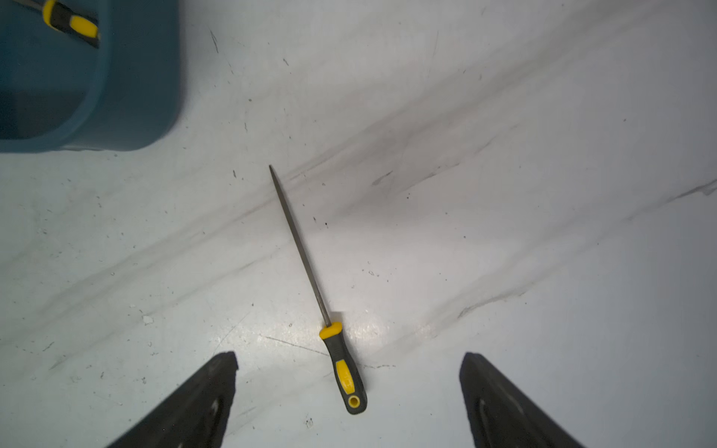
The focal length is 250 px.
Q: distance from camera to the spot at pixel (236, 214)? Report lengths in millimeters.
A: about 189 mm
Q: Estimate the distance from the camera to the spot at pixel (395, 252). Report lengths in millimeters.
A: about 185 mm
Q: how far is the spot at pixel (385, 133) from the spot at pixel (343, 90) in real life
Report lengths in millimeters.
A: about 41 mm
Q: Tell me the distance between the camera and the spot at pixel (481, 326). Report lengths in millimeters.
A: about 185 mm
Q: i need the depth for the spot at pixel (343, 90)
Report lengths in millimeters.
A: about 179 mm
